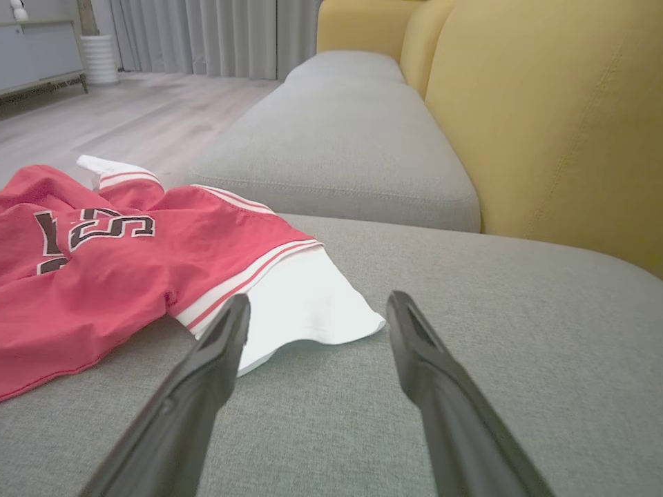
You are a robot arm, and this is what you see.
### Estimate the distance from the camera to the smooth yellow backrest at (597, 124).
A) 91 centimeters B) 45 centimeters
B

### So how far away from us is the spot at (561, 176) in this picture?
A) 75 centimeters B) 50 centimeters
B

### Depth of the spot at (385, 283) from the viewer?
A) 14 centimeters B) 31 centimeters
B

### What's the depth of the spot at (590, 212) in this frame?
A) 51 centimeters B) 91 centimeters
A

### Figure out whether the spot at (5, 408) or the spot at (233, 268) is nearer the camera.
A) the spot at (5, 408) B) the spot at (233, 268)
A

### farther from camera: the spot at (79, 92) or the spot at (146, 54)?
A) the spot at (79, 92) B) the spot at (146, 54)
B

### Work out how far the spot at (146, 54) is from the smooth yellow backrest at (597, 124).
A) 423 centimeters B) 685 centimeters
A

